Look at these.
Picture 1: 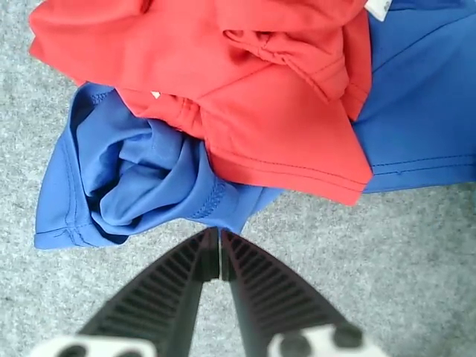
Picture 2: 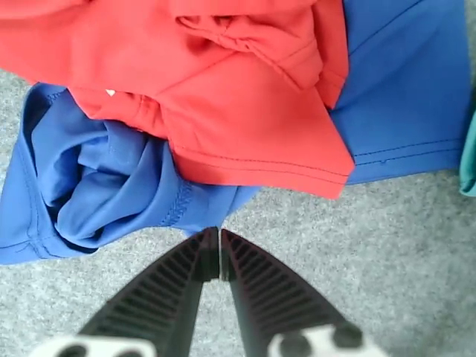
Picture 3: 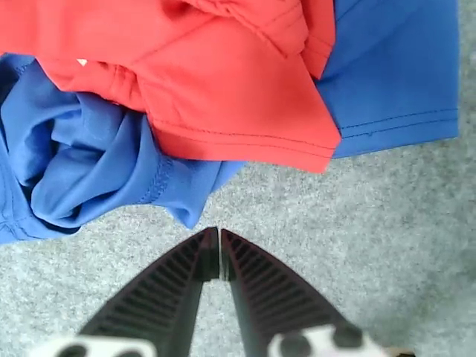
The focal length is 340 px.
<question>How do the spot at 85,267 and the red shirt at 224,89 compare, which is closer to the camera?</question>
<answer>red shirt at 224,89</answer>
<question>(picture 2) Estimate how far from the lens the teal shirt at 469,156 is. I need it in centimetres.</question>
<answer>19.6</answer>
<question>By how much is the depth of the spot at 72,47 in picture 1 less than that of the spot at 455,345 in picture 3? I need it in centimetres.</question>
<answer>6.1</answer>
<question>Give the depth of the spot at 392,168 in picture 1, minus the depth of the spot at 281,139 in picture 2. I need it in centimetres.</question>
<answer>3.9</answer>
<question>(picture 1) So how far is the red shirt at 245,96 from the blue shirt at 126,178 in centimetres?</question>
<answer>7.3</answer>
